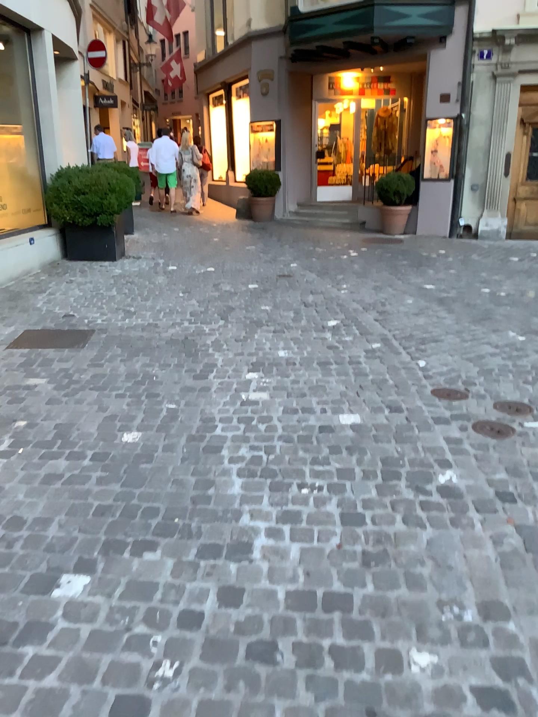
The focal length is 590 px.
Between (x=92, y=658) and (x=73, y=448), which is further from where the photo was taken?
(x=73, y=448)

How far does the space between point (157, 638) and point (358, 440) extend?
144cm

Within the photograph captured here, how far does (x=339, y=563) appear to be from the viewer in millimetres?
1951

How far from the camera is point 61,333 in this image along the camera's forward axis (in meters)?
4.43

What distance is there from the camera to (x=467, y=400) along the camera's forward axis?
3270 millimetres

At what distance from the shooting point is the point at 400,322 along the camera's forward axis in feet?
15.8

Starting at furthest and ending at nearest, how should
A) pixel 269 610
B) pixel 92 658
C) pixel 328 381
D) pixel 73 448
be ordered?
1. pixel 328 381
2. pixel 73 448
3. pixel 269 610
4. pixel 92 658

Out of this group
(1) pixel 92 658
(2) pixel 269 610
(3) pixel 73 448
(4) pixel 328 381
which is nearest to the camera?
(1) pixel 92 658

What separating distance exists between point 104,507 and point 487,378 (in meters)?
2.42

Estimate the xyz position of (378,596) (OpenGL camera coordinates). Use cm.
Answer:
(33, -74, -179)

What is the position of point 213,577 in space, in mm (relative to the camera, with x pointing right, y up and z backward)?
(-174, -716, -1880)

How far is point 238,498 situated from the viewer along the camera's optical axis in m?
2.33

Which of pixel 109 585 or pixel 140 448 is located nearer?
pixel 109 585

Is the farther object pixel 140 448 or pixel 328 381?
pixel 328 381

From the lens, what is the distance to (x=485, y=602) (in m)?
1.77

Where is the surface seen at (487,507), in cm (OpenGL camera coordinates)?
(84, -59, -226)

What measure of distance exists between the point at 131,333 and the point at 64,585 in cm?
281

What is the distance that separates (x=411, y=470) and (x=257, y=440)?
2.40 ft

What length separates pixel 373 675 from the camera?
1.51 m

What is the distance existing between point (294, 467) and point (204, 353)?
64.8 inches

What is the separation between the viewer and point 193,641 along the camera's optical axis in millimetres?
1620

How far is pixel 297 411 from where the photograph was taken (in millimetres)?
3127

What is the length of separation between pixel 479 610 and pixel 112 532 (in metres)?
1.23
